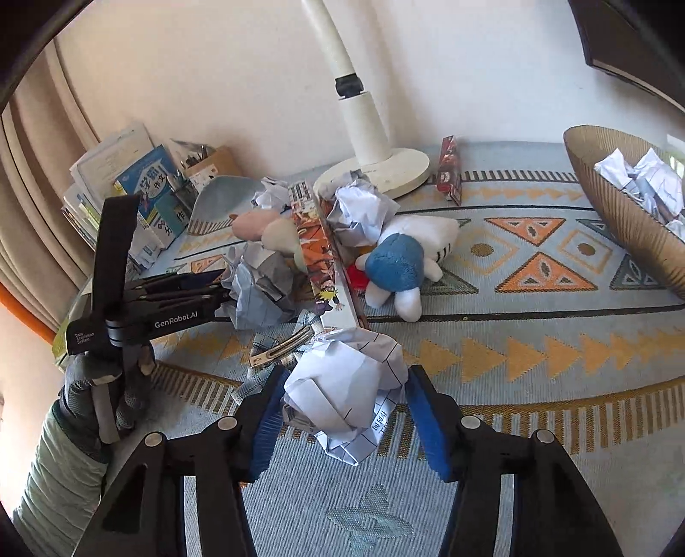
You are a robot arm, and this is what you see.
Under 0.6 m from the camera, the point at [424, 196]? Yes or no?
Yes.
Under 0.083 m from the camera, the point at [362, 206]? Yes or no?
No.
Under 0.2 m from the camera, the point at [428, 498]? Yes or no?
Yes.
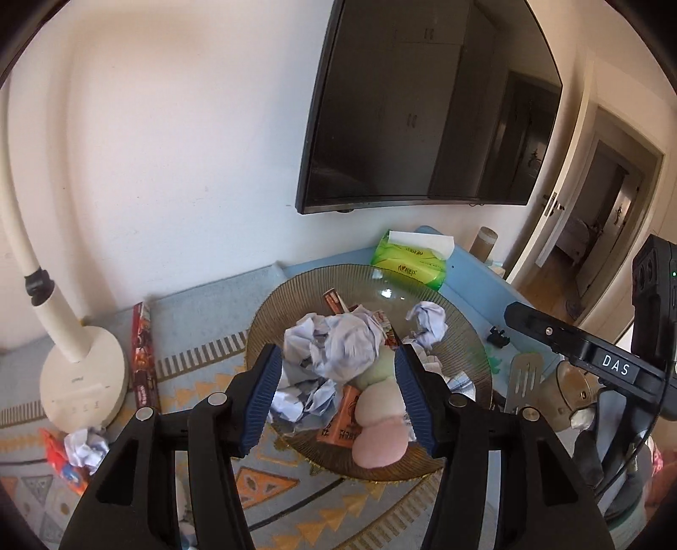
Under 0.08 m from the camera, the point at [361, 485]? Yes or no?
No.
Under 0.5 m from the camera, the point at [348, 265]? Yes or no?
Yes.
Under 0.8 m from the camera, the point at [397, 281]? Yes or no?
Yes.
